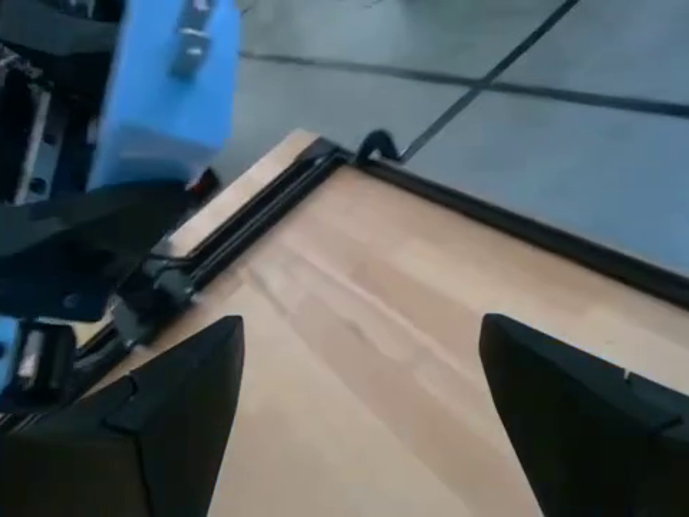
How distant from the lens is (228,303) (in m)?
0.647

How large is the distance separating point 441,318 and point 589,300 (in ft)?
0.452

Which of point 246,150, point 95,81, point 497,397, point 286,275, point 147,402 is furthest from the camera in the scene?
point 246,150

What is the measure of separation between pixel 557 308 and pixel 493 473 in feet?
0.540

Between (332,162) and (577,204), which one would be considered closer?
(332,162)

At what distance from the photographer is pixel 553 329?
17.13 inches

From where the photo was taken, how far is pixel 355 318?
538 millimetres

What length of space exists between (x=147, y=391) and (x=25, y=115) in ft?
0.519

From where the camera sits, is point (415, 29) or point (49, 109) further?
point (415, 29)

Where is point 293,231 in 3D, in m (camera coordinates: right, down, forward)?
(-0.077, -0.039, 0.693)

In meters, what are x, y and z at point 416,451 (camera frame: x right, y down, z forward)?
(0.063, 0.169, 0.413)

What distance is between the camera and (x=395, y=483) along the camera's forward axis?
0.403 metres

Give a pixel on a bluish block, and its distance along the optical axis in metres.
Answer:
(167,72), 0.111 metres

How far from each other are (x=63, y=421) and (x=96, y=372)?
0.684 meters

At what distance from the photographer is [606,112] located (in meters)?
1.813

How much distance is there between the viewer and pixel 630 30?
6.808ft

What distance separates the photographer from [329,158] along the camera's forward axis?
74.8 centimetres

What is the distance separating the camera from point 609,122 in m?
1.772
